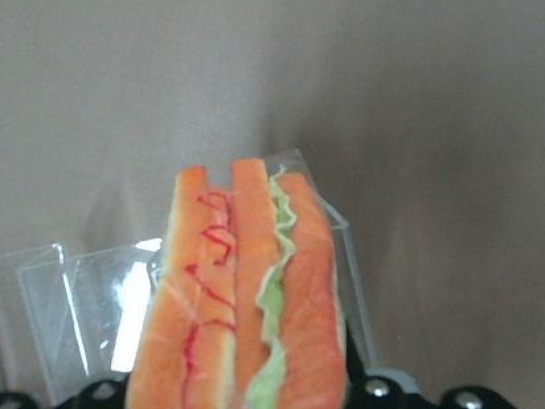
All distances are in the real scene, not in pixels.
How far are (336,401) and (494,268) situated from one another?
0.913 ft

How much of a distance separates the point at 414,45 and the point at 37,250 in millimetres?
287

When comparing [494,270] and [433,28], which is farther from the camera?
[494,270]

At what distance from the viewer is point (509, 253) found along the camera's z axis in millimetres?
350

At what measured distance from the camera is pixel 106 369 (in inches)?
14.18

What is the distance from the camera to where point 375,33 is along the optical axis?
0.33m

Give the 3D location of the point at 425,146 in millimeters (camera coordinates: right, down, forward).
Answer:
(103, -39, 339)

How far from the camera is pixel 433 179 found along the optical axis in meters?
0.34

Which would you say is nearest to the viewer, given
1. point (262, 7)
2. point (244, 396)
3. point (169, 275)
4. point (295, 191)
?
point (244, 396)

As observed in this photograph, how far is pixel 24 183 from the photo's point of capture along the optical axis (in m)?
0.34

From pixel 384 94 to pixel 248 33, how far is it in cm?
9.9

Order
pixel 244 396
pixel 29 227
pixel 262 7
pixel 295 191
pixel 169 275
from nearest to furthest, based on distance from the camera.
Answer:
pixel 244 396, pixel 169 275, pixel 295 191, pixel 262 7, pixel 29 227

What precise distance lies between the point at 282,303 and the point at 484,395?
0.05 meters

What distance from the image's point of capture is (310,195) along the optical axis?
17.5cm

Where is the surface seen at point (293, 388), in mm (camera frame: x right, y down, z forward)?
(5, 40, 114)

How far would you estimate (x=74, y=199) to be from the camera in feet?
1.13

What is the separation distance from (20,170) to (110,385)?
26.7 centimetres

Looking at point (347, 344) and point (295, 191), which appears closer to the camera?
point (347, 344)

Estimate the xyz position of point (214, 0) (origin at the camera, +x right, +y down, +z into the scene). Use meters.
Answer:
(-0.038, -0.133, 0.325)

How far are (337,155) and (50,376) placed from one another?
0.809 ft

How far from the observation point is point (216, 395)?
11.4 cm

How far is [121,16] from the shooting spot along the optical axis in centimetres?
32.6
